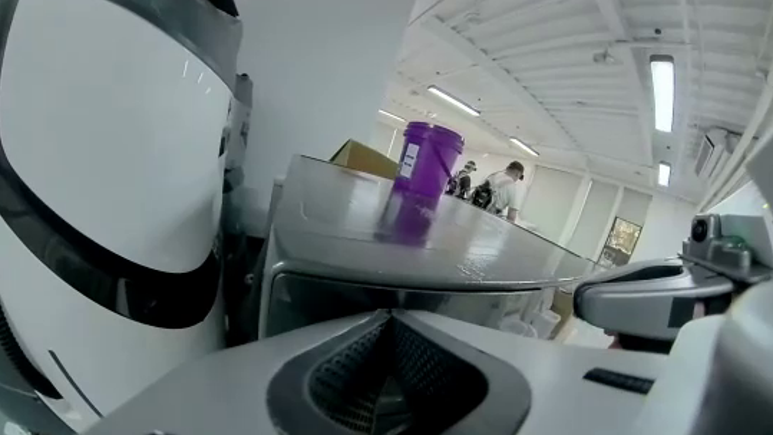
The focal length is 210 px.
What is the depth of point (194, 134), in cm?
23.5
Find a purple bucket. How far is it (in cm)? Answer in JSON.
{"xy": [430, 154], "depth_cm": 52.5}
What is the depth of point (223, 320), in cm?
43.4
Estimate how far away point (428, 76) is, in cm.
368.4
